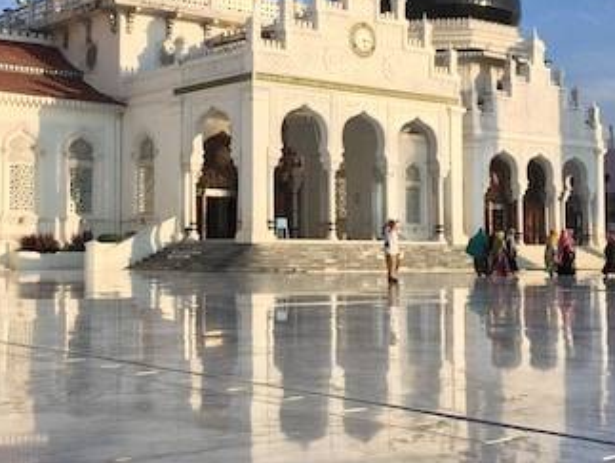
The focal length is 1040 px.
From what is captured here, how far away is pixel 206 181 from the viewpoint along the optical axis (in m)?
34.8

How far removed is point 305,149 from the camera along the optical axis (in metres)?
37.6

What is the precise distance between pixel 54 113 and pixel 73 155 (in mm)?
1574

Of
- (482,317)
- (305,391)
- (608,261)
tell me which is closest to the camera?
(305,391)

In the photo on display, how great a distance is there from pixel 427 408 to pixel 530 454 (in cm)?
116

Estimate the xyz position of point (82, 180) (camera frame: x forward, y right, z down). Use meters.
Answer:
(34.04, -7.43, -1.70)

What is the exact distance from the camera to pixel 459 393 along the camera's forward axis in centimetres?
615

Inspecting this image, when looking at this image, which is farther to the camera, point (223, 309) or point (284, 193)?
point (284, 193)

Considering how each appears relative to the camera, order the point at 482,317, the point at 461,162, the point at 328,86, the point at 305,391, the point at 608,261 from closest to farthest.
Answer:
the point at 305,391 < the point at 482,317 < the point at 608,261 < the point at 328,86 < the point at 461,162

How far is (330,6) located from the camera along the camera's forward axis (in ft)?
106

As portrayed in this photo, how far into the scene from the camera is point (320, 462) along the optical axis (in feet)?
13.9

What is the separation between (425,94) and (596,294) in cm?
1735

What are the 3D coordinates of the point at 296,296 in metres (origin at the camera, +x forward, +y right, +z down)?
(16.88, -0.19, 1.03)

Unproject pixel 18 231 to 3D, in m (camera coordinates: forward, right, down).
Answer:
(32.13, -9.08, 0.01)

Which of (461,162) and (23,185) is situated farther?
(461,162)

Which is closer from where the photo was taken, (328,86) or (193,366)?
(193,366)

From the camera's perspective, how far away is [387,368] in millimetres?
7248

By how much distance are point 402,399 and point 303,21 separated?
27304 millimetres

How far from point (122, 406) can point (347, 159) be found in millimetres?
32378

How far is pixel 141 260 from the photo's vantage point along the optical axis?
96.6ft

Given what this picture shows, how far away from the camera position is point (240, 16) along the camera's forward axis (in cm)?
3733

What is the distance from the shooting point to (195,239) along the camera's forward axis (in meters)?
30.7

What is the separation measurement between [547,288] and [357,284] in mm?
3707
